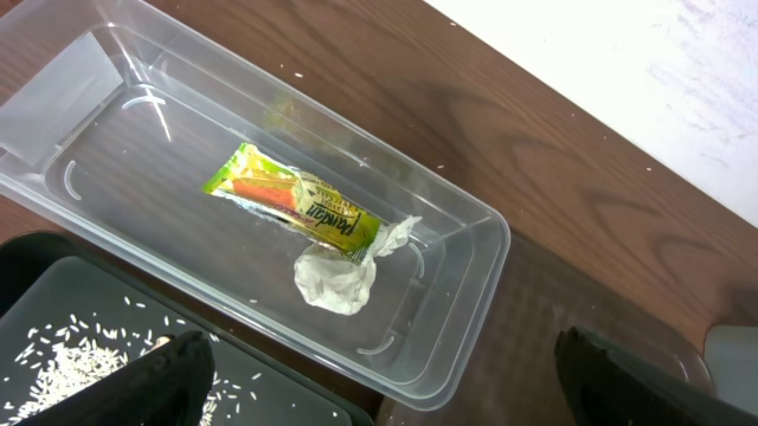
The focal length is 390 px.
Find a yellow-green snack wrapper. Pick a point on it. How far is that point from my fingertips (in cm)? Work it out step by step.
Where the fingertips would meet: at (377, 349), depth ≈ 9.5 cm
Yellow-green snack wrapper: at (272, 188), depth ≈ 30.1 cm
Forward = object depth − fingertip depth = 30.1 − 9.5 = 20.6 cm
Right of the fingertips ≈ -8.4 cm
Down from the fingertips ≈ -5.3 cm
Straight-line distance = √(forward² + right² + down²) = √(20.6² + (-8.4)² + (-5.3)²) = 22.9 cm
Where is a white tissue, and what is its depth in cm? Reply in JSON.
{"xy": [333, 279], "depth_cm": 28.4}
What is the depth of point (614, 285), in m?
0.391
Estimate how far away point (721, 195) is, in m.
0.462
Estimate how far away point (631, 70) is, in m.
0.387
